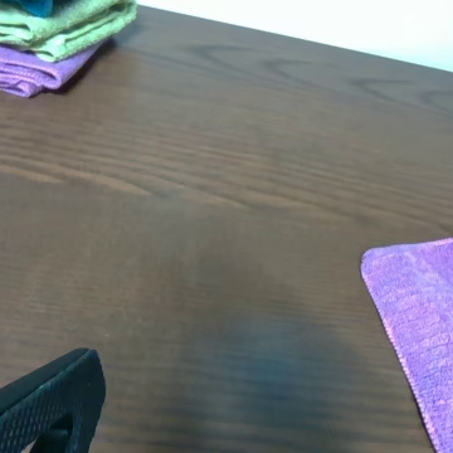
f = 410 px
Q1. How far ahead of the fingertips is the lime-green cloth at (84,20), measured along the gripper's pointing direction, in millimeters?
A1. 361

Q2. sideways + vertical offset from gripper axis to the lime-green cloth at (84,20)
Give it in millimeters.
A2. left 193 and up 79

